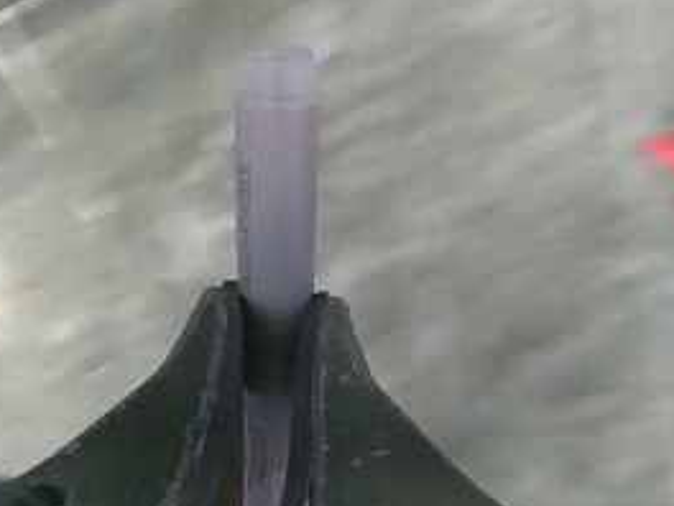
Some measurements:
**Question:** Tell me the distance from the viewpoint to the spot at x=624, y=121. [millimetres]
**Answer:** 316 mm

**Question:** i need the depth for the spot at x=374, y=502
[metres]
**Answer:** 0.077 m

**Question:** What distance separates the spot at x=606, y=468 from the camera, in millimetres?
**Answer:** 303 mm

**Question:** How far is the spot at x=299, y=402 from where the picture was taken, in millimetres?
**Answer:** 105 mm

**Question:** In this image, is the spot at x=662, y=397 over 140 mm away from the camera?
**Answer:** Yes

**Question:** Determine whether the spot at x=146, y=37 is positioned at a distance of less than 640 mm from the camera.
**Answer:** Yes

